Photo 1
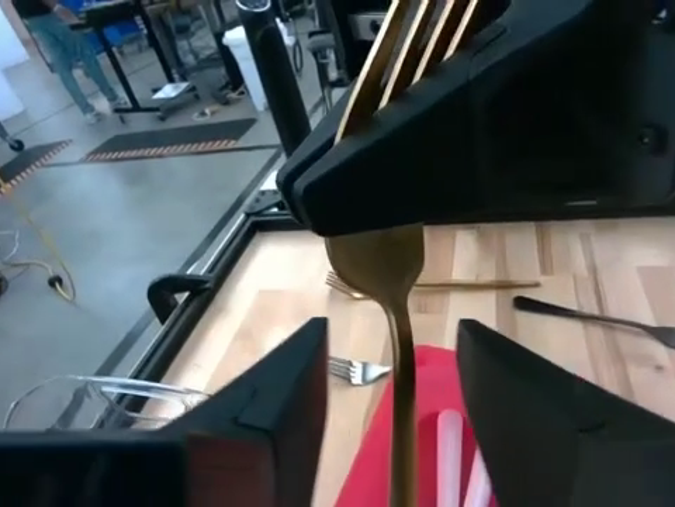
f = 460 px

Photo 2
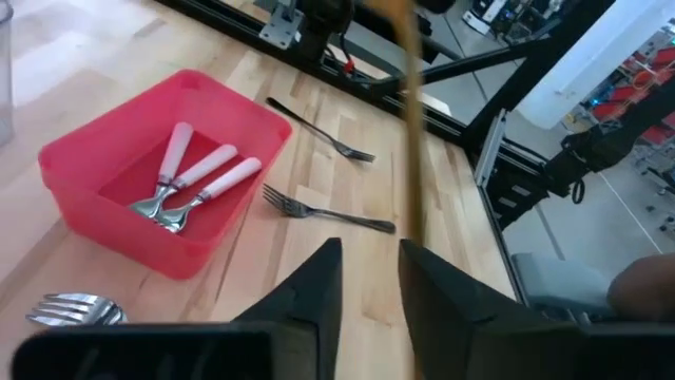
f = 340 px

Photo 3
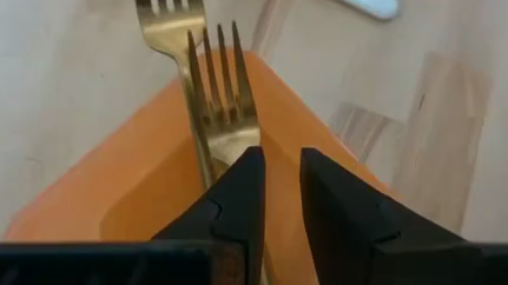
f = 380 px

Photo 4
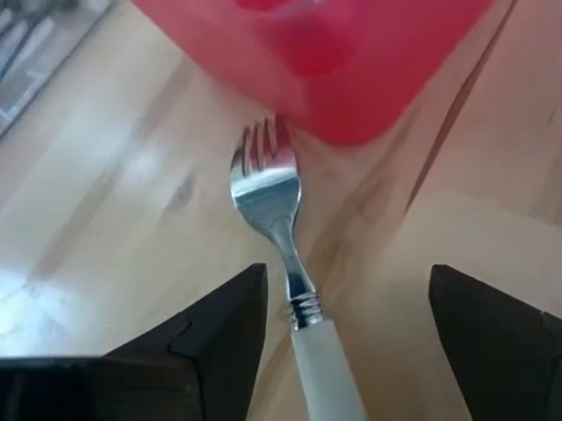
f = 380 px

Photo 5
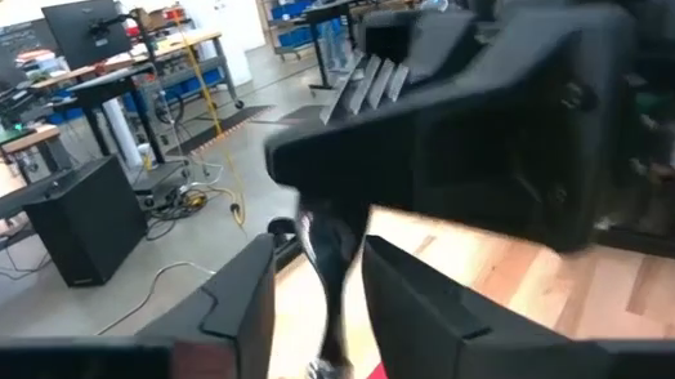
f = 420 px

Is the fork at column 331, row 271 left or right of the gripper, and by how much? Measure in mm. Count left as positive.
-3
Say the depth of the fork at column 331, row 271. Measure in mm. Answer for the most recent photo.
110
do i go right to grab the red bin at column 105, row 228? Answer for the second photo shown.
No.
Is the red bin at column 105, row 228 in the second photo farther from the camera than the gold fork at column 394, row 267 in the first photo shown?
Yes.
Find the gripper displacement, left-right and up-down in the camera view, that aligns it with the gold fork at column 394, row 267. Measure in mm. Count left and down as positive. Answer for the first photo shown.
0, -17
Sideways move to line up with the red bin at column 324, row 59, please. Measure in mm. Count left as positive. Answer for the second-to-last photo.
8
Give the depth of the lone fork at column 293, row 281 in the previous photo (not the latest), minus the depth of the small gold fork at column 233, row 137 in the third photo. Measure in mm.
-35
